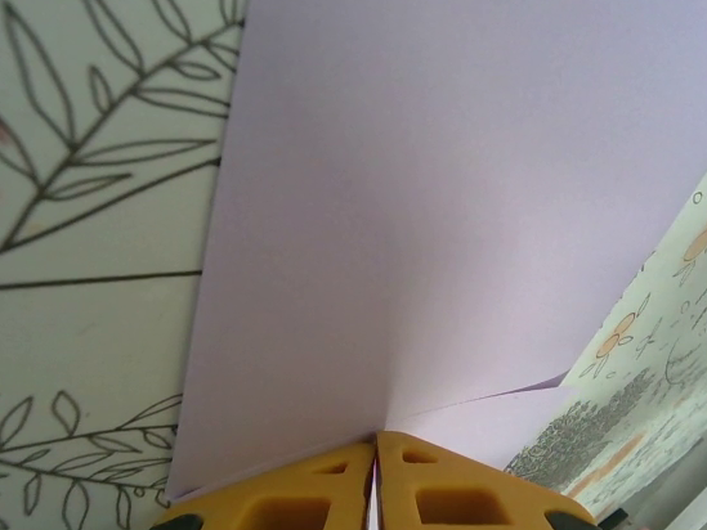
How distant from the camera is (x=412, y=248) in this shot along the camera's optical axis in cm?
6.8

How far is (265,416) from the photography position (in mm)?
70

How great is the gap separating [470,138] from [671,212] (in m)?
0.078

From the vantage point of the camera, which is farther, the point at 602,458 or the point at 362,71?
the point at 602,458

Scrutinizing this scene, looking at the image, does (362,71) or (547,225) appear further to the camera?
(547,225)

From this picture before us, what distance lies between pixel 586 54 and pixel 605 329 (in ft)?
0.292

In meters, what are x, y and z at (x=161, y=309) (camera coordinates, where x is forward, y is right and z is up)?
(0.049, -0.019, -0.004)

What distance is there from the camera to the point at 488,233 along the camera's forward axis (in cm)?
7.7

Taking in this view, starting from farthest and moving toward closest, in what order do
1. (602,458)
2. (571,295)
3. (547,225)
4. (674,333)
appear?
(602,458) → (674,333) → (571,295) → (547,225)

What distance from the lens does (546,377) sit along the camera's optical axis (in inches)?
5.14

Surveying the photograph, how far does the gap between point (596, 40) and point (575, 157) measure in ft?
0.060

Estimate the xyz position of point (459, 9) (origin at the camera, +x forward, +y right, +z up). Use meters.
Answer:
(0.050, 0.011, 0.025)

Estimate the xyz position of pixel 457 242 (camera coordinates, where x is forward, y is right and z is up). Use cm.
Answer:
(7.3, 1.5, 0.3)

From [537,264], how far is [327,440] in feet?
0.159

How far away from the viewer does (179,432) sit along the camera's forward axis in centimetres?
6.1

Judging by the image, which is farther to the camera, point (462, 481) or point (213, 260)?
point (462, 481)

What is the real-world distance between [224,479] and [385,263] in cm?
3.9

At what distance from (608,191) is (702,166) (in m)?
0.035

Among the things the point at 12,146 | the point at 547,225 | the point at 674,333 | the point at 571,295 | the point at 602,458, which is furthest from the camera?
the point at 602,458

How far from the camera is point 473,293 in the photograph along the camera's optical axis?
0.084 m

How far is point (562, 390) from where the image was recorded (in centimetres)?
14.4

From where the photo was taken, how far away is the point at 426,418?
0.102 m

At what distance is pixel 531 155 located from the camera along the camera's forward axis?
72mm
